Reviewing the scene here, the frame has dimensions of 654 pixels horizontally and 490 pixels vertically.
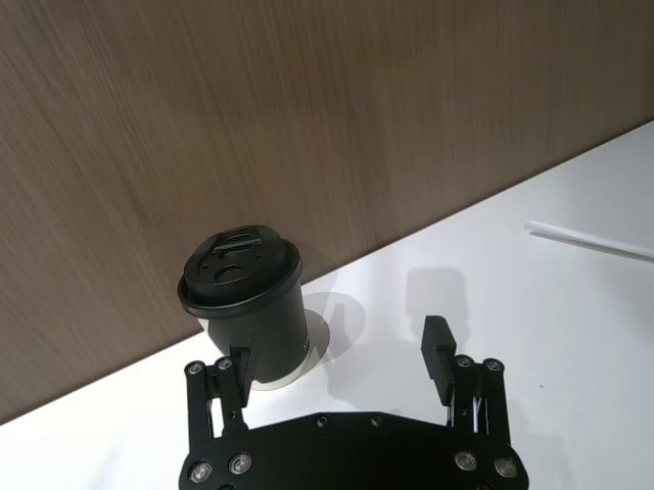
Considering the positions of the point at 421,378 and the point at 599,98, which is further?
the point at 599,98

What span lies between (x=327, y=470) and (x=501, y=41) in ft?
1.513

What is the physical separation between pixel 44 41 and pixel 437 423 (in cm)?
35.7

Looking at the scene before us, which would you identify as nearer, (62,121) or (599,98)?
(62,121)

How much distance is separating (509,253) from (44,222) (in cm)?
40.5

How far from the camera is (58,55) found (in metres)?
0.266

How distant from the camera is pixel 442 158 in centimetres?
45.0

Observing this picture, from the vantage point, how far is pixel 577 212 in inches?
17.04

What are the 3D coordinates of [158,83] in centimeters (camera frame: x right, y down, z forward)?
(-12.5, -12.3, 29.9)

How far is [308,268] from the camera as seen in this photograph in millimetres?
420

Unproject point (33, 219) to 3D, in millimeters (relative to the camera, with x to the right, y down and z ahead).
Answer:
(-217, -20, 295)

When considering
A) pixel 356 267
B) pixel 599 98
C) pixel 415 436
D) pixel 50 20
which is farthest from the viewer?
pixel 599 98

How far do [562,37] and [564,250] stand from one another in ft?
0.864

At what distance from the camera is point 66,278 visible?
0.320 meters

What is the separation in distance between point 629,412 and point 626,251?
183 mm

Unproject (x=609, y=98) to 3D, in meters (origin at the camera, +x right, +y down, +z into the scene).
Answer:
(0.387, -0.203, 0.543)

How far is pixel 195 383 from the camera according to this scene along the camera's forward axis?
0.493ft

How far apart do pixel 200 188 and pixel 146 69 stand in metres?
0.097

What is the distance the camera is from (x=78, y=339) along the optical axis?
0.342 m

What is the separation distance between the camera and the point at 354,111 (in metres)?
0.379

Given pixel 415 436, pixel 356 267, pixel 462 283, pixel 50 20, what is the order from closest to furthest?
pixel 415 436 < pixel 50 20 < pixel 462 283 < pixel 356 267

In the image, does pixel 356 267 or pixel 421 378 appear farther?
pixel 356 267

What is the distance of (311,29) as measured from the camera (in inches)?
13.11
